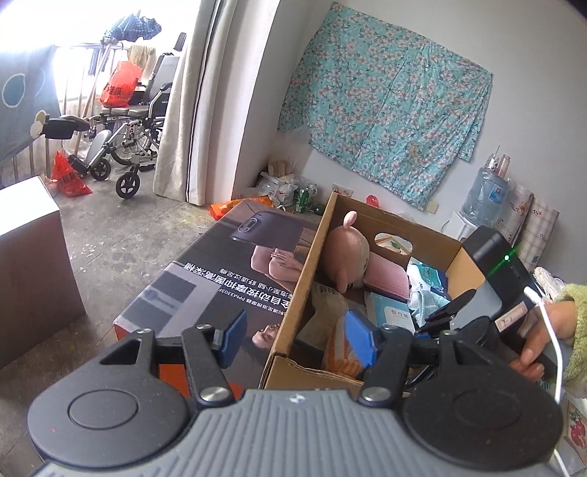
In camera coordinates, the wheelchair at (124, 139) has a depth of 119.1 cm.
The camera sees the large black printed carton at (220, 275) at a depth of 45.8 cm.
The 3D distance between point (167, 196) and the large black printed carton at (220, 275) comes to 124.7 cm.
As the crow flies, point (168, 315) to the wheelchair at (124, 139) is 132.5 cm.
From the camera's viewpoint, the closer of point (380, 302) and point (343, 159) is point (380, 302).
